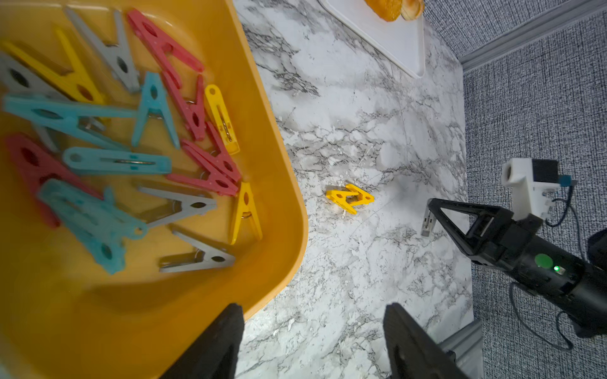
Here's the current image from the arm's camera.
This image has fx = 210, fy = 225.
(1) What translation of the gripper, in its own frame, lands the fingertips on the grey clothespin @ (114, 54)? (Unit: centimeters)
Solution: You'd move 14 centimeters left, 10 centimeters up and 11 centimeters forward.
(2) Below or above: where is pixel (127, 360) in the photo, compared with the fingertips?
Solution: Pixel (127, 360) appears below the fingertips in the photo.
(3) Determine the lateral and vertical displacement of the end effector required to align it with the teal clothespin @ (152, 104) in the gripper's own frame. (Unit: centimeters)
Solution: In the gripper's frame, pointing the fingers straight at the teal clothespin @ (152, 104) calls for a shift of 12 centimeters left and 7 centimeters up.
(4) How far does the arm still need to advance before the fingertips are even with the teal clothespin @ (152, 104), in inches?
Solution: Something like 4 inches.
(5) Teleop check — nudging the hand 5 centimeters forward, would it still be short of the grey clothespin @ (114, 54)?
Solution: yes
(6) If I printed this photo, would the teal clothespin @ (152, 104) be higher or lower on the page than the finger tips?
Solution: In the photo, the teal clothespin @ (152, 104) appears higher than the finger tips.
